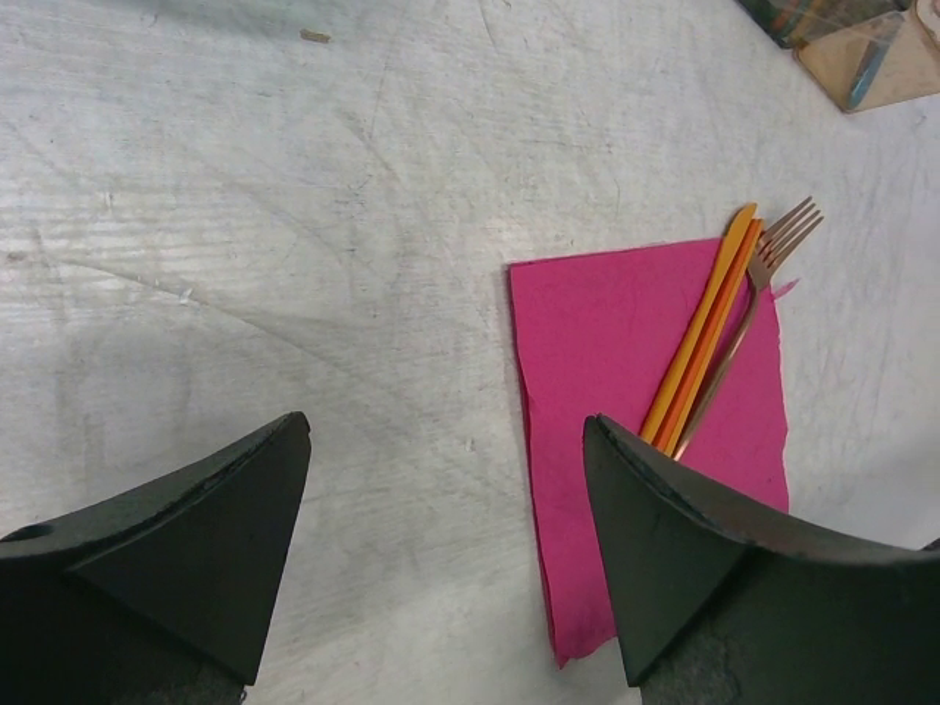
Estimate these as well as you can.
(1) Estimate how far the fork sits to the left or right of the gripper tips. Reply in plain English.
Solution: Should be 199 millimetres right.
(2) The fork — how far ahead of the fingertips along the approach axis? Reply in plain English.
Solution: 207 millimetres from the fingertips.
